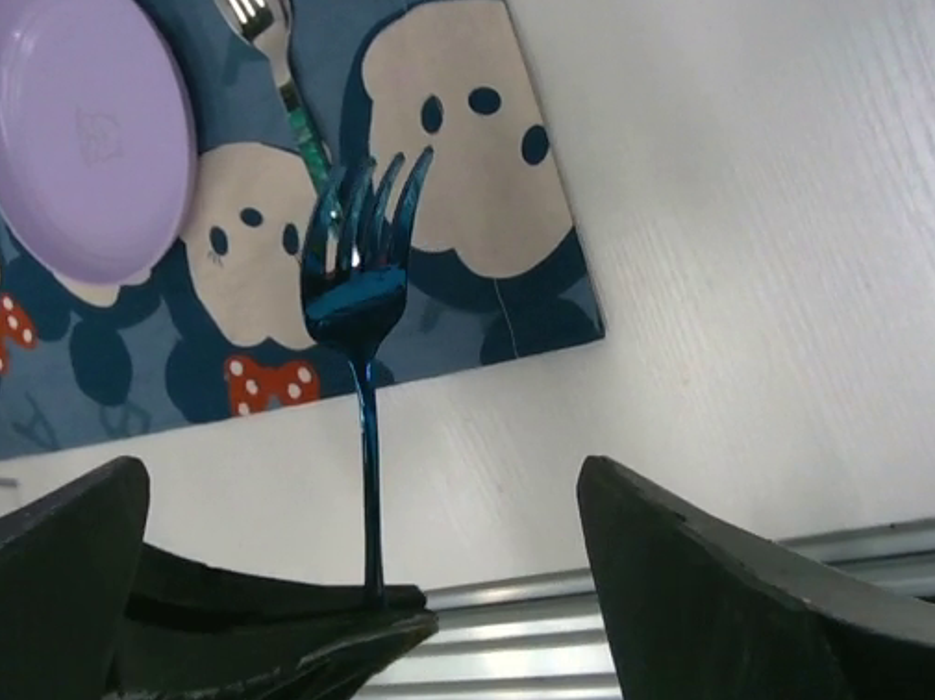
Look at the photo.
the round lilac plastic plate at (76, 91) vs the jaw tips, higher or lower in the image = Higher.
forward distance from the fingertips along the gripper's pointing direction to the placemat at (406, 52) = 27.9 centimetres.
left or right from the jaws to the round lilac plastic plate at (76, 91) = Left.
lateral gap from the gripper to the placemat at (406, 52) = Right by 1.8 centimetres.
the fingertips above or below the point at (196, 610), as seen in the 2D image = Above.
